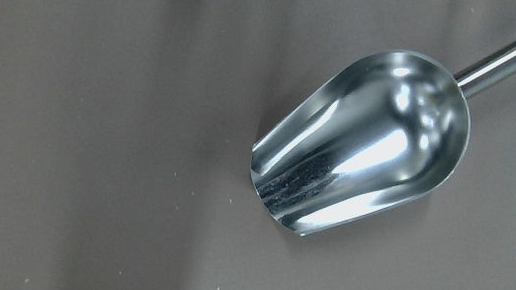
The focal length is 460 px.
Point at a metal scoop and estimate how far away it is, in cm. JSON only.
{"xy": [378, 138], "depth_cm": 30.7}
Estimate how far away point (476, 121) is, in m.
0.332
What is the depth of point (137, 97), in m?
0.321
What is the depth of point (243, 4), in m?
0.323
